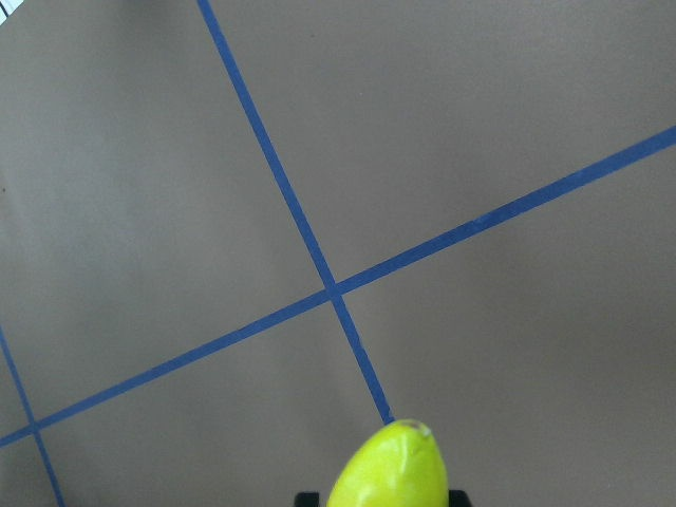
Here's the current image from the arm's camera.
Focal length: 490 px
[request] Estimate the true distance between the point at x=242, y=344 and the point at x=110, y=97.
[reply] 10.5 inches
[request] Estimate the true distance between the point at x=570, y=319 and the point at x=358, y=189.
[reply] 6.9 inches
[request] Estimate the true distance between the point at x=134, y=474 and the point at x=340, y=385.
[reply] 10.0 inches
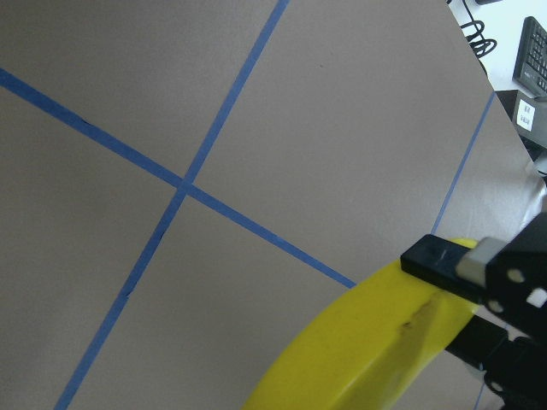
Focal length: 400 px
[request] Estimate the true distance between the point at x=120, y=175 and the point at x=245, y=21.
[reply] 7.1 inches
[request] Estimate the true distance between the point at x=428, y=65 and the point at x=267, y=169.
[reply] 11.7 inches
[request] Estimate the true distance between the point at x=462, y=354 and the point at x=317, y=114.
[reply] 12.2 inches
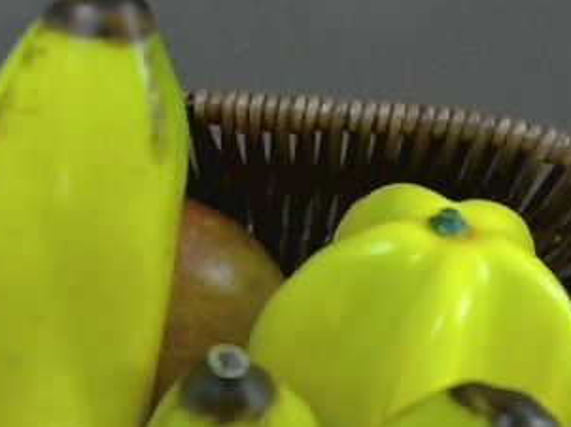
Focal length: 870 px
[request] Estimate the true distance between the point at x=526, y=316 and the point at x=486, y=48.
[reply] 3.6 inches
[request] Estimate the true distance between the point at x=486, y=61 and the point at x=386, y=278.
[reply] 3.6 inches
[request] Estimate the true distance between the point at x=203, y=121 and the point at x=295, y=104.
[reply] 0.8 inches
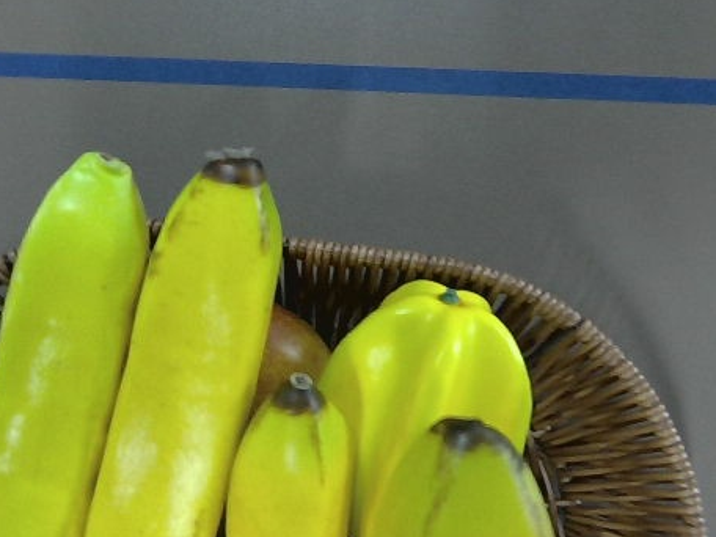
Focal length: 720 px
[request] Estimate the true distance between the point at x=14, y=129 and the point at x=401, y=124.
[reply] 6.4 inches
[request] Estimate the true distance between the point at x=363, y=424 and the point at x=586, y=189.
[reply] 5.5 inches
[request] Estimate the true distance between the point at x=344, y=159 and the point at x=496, y=104.
[reply] 2.6 inches
